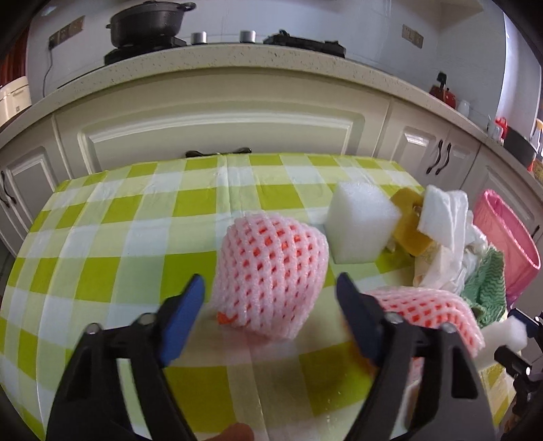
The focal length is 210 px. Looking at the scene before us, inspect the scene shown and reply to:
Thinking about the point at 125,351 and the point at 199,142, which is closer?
the point at 125,351

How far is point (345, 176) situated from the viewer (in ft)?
1.141

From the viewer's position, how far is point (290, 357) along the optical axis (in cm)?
14.0

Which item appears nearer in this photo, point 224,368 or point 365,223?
point 224,368

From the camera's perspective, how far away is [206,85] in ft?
0.928

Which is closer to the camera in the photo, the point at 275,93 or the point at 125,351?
the point at 125,351

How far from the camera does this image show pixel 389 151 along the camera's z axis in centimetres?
45.3

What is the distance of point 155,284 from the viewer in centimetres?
17.3

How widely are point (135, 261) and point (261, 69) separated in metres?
0.334

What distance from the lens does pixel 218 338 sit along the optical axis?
146 mm

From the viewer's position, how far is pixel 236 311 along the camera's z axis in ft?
0.373

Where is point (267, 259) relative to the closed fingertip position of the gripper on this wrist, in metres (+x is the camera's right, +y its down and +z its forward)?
(-0.001, -0.014, -0.011)

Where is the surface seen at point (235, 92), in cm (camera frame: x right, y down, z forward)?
(-6.0, -22.3, 30.5)

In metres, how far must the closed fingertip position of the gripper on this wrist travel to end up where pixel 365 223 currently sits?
0.101

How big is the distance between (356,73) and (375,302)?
381 millimetres

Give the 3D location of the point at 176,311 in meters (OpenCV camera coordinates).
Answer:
(-0.041, 0.039, 0.079)

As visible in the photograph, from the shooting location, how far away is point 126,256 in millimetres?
189

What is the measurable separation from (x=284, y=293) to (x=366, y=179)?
1.022ft

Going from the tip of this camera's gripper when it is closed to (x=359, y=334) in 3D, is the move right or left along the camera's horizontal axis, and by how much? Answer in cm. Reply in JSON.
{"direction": "right", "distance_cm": 4.1}

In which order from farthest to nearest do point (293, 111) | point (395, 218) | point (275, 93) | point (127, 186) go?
point (293, 111) > point (275, 93) > point (127, 186) > point (395, 218)

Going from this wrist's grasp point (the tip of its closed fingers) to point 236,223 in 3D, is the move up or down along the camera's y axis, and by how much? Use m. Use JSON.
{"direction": "up", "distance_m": 0.035}

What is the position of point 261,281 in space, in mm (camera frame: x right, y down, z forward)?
(-5, 33, 116)

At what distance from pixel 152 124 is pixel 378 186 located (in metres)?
0.427

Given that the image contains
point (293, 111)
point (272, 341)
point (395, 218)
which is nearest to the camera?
point (272, 341)

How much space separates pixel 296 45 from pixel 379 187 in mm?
434

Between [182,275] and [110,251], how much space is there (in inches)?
4.06

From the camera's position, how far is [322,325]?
0.161 m
